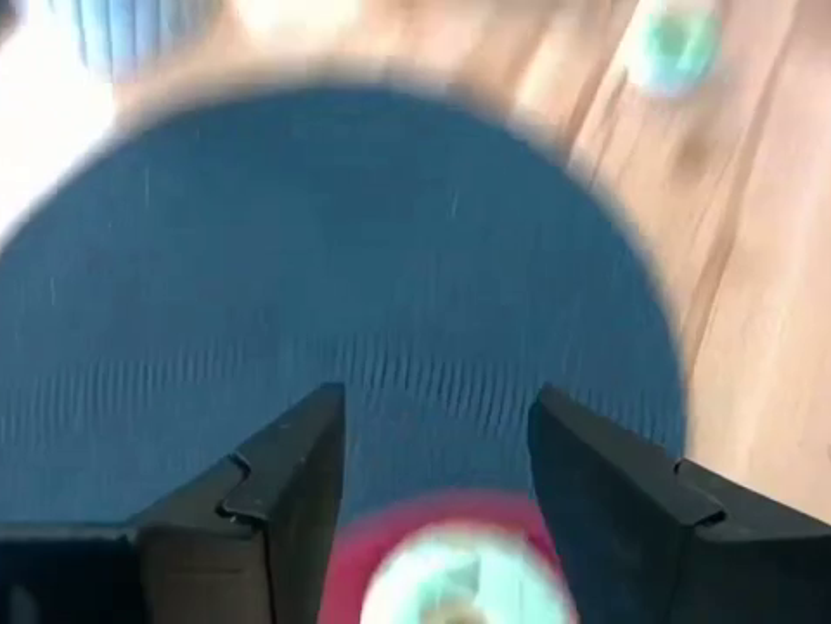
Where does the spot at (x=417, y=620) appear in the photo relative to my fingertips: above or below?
Below
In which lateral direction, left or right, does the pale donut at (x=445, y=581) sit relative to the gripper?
Right
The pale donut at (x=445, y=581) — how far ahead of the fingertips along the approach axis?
7.5 cm
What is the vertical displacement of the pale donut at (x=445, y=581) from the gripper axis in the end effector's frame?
11.7 cm down
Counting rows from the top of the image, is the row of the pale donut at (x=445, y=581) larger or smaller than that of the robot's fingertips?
Larger
